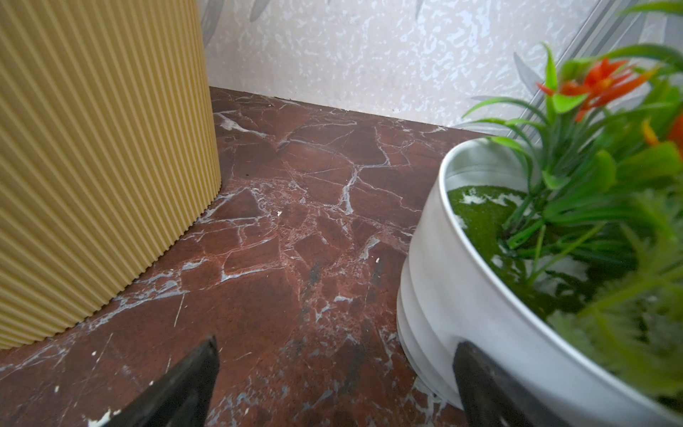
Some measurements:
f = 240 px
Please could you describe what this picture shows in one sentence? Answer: A gripper's two dark fingertips are at the bottom edge of the view, above a reddish-brown marbled surface with a ribbed yellow object on the left and a white pot of green plants with orange-red flowers on the right.
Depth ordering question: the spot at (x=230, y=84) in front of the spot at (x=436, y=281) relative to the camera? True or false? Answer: False
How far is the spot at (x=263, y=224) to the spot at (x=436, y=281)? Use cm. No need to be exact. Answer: About 16 centimetres
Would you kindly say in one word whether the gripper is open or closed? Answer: Open
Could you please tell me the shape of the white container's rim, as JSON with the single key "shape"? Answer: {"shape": "round"}
